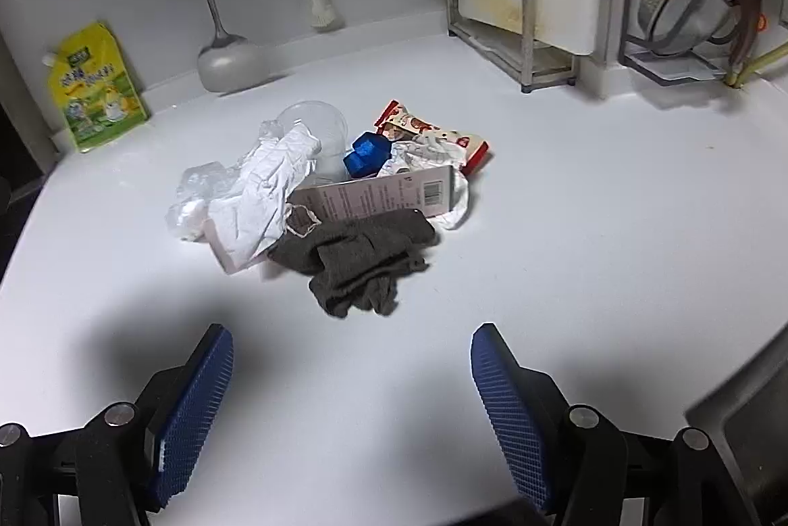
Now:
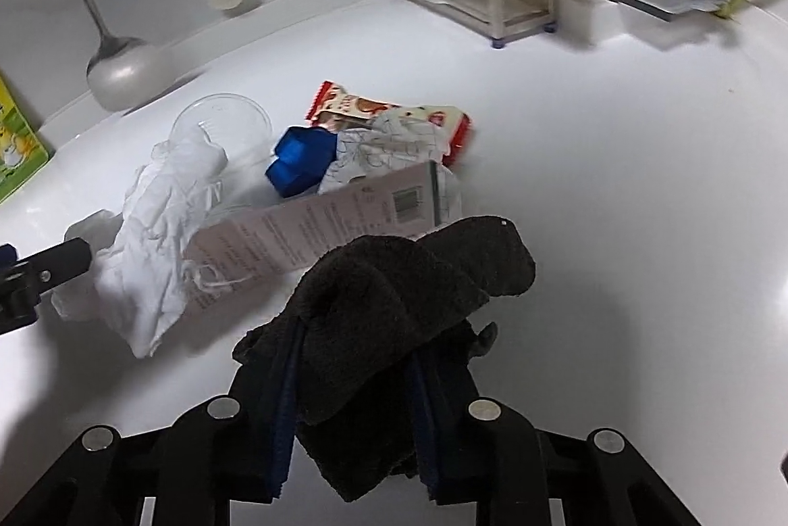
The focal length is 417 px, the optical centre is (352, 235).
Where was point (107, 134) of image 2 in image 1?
[203, 109]
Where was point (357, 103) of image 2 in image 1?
[411, 121]
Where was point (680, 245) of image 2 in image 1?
[625, 247]
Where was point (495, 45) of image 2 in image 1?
[524, 90]
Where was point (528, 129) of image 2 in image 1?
[531, 155]
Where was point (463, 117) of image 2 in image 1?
[483, 144]
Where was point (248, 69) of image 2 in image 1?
[329, 79]
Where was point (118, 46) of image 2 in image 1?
[228, 40]
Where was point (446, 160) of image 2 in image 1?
[463, 169]
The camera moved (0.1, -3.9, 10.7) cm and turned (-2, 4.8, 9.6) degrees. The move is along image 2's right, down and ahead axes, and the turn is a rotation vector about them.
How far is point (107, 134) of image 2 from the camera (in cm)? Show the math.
In image 1: (203, 109)
Lens distortion: too large to triangulate
Depth ≈ 41.1 cm
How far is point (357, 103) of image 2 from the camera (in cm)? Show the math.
In image 1: (411, 121)
Lens distortion: small
Without the rotation = (411, 121) rotated by (2, -4.8, -9.6) degrees = (355, 101)
Parallax in x = 355 − 357 = -2 px, too small to triangulate
Depth ≈ 25.8 cm
